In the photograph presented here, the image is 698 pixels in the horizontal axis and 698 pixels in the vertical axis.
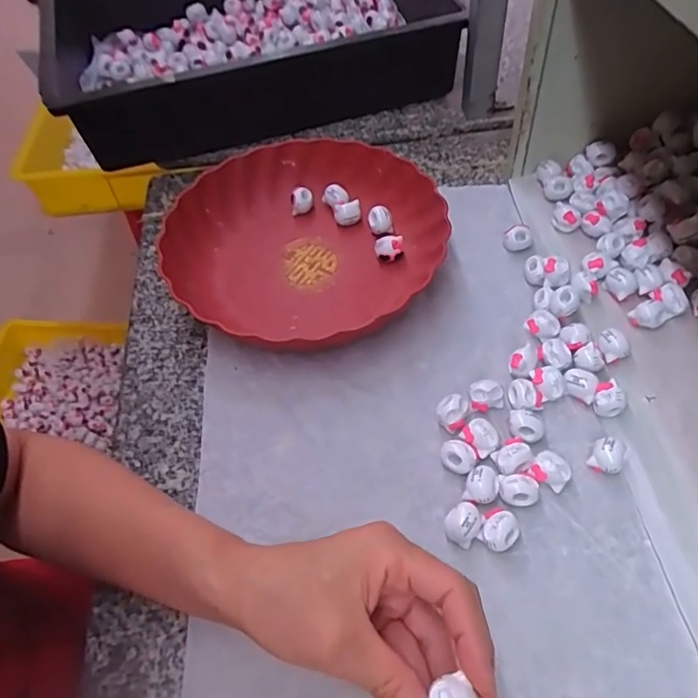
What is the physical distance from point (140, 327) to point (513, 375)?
0.321 metres

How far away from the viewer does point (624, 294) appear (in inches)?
16.58

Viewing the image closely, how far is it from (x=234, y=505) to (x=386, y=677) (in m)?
0.182

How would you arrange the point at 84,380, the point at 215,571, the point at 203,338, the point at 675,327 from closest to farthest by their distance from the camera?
the point at 215,571 < the point at 675,327 < the point at 203,338 < the point at 84,380

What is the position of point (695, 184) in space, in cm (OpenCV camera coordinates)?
(29.9, -14.1, 45.0)

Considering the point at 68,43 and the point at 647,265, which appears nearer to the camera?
the point at 647,265

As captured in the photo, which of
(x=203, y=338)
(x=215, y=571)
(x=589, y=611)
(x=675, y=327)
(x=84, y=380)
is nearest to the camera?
(x=215, y=571)

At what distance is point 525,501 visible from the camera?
0.344 m

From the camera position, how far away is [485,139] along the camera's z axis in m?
0.598

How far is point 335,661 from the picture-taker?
22.0 centimetres

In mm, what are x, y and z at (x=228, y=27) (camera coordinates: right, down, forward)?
(-148, -398, 683)

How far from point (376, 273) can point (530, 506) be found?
0.810ft

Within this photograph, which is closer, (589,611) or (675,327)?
(589,611)

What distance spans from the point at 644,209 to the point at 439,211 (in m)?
0.174

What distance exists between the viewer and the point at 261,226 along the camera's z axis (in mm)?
540

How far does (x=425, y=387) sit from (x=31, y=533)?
276 millimetres

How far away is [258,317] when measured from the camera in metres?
0.466

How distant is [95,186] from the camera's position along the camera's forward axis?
942mm

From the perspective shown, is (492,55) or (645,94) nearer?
(645,94)

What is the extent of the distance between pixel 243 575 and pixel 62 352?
3.963 feet

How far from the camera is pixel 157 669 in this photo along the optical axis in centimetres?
31.9

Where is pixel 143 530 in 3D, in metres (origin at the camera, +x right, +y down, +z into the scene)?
(-0.110, 0.098, 0.290)

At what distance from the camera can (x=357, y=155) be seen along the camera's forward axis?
1.774ft
